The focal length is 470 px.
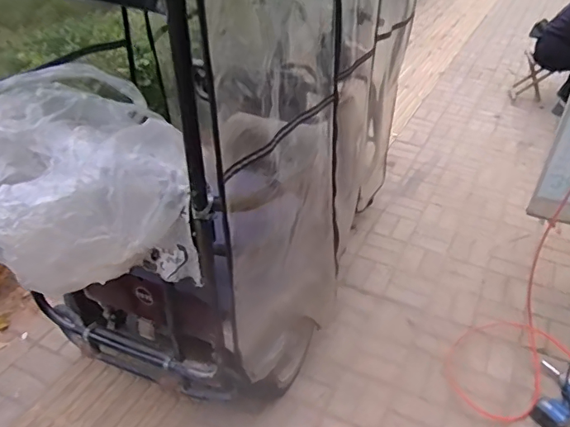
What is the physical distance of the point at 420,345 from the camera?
1.728 m

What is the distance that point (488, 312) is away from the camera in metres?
1.836

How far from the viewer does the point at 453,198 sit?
2.512 m

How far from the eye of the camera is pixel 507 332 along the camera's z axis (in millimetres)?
1741

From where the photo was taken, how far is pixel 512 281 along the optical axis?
201.0cm

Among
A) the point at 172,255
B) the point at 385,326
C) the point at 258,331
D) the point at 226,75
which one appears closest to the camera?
the point at 226,75

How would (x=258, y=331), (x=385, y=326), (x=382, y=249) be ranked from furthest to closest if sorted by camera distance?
1. (x=382, y=249)
2. (x=385, y=326)
3. (x=258, y=331)

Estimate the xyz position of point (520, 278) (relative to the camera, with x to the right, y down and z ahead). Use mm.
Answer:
(1078, 298, 2020)

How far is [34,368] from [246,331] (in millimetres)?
1026

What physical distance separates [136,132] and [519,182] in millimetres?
2289

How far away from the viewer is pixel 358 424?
1507 millimetres

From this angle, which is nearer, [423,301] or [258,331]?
[258,331]

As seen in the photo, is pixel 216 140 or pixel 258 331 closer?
pixel 216 140

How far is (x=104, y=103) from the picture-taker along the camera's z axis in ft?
3.890

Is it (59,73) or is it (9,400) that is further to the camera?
(9,400)

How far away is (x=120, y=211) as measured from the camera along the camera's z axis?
945 mm

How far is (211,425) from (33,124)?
41.82 inches

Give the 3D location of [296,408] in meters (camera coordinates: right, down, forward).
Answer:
(0.040, 0.667, 1.565)

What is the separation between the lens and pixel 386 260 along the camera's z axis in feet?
7.005

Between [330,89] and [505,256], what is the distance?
4.500 ft

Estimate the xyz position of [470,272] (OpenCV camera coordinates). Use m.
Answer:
(0.860, 0.271, 2.071)

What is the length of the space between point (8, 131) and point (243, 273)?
0.552 metres

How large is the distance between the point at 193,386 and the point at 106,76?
2.906 ft
